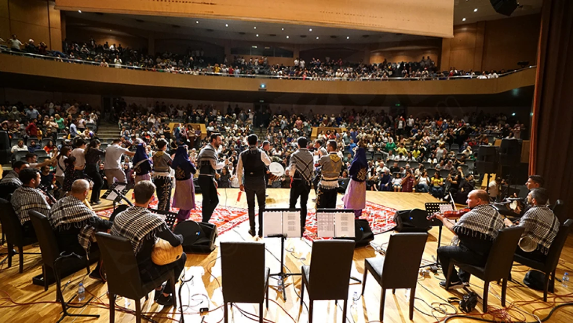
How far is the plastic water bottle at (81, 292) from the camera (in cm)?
327.0
